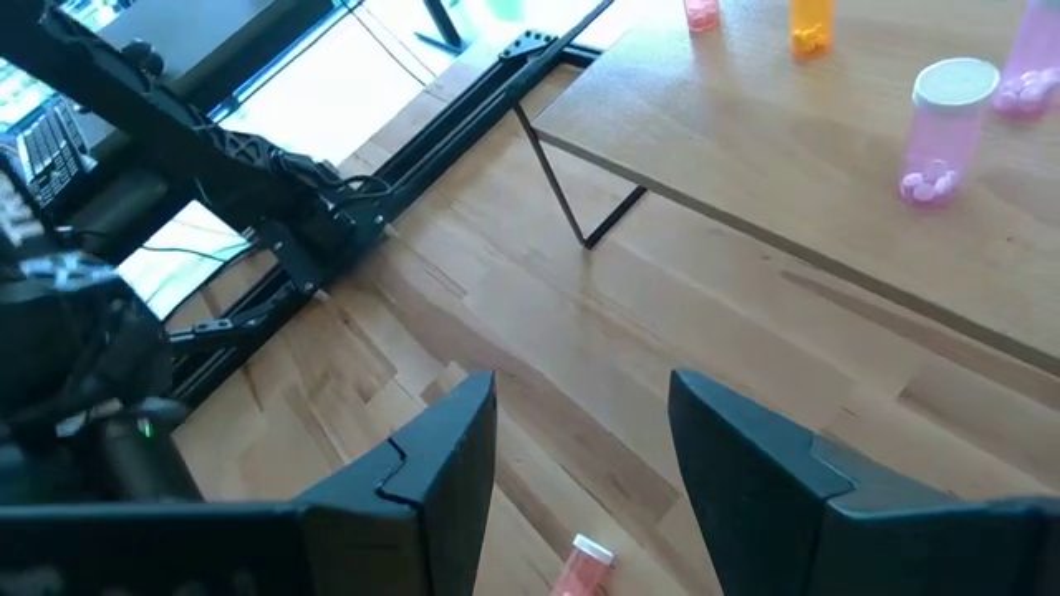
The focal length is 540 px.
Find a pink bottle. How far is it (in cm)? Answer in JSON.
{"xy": [954, 85], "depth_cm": 20.5}
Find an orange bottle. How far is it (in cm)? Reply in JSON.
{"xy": [804, 40], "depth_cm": 32.0}
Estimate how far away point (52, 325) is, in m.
0.240
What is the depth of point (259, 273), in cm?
67.5
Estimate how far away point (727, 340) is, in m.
0.405
